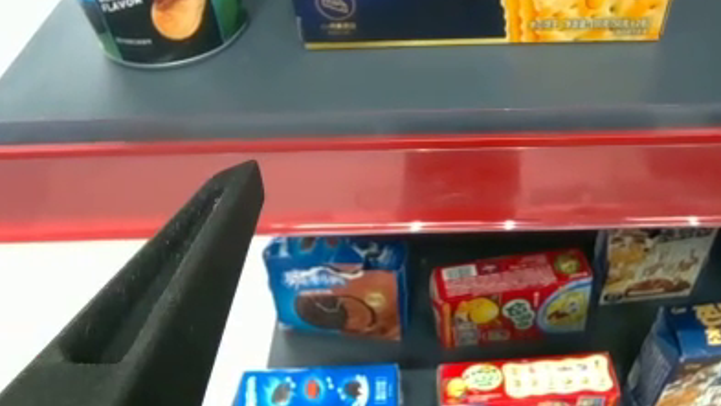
Input: i need the depth for point (244, 45)
1: 58 centimeters 2: 30 centimeters
Output: 2: 30 centimeters
Input: i need the depth for point (151, 340)
1: 15 centimeters 2: 25 centimeters 3: 9 centimeters
Output: 3: 9 centimeters
Input: i need the depth for point (263, 0)
1: 20 centimeters 2: 32 centimeters
Output: 2: 32 centimeters
Input: i need the depth for point (162, 107)
1: 13 centimeters 2: 27 centimeters
Output: 2: 27 centimeters
Input: i need the depth for point (156, 96)
1: 13 centimeters 2: 6 centimeters 3: 28 centimeters 4: 59 centimeters
Output: 3: 28 centimeters
Input: i need the depth for point (525, 283)
1: 57 centimeters 2: 102 centimeters
Output: 1: 57 centimeters
Input: Estimate depth: point (252, 85).
1: 28 centimeters 2: 17 centimeters
Output: 1: 28 centimeters
Input: Say how far point (525, 283) is from point (156, 96).
1: 40 centimeters 2: 77 centimeters
Output: 1: 40 centimeters
